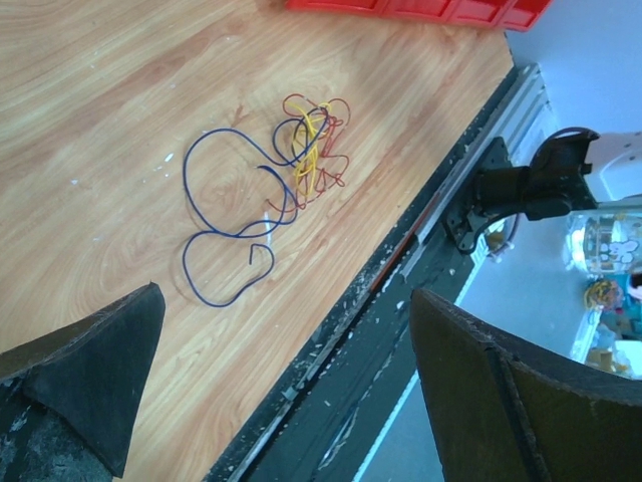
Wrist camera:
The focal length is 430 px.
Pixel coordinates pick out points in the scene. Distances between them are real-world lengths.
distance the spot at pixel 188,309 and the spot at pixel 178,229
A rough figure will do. 6 centimetres
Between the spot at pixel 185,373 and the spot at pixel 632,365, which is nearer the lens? the spot at pixel 185,373
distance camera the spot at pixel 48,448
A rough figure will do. 7 centimetres
